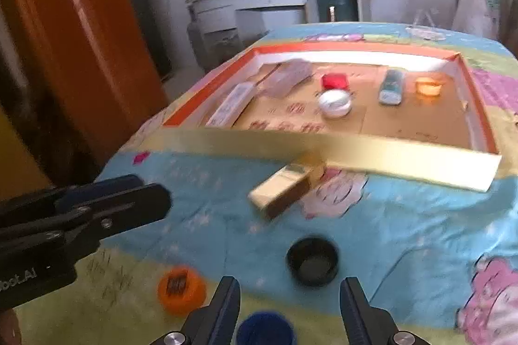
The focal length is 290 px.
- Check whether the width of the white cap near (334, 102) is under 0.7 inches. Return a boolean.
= false
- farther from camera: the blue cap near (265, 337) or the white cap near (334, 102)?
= white cap
